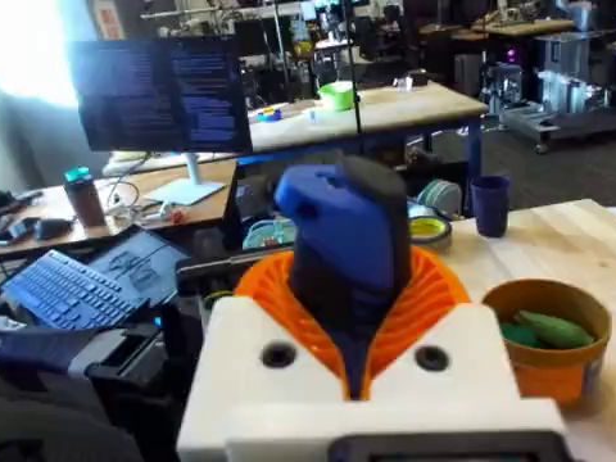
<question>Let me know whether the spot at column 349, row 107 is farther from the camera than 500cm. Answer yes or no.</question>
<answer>no</answer>
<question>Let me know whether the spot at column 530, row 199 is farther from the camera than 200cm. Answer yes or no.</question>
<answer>yes</answer>
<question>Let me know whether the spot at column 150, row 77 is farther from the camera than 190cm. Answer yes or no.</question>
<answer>no</answer>
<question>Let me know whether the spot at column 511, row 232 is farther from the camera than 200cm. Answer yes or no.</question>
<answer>no</answer>
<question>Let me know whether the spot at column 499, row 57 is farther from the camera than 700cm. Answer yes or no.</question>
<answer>no</answer>
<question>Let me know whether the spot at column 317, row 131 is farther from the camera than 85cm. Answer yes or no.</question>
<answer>yes</answer>
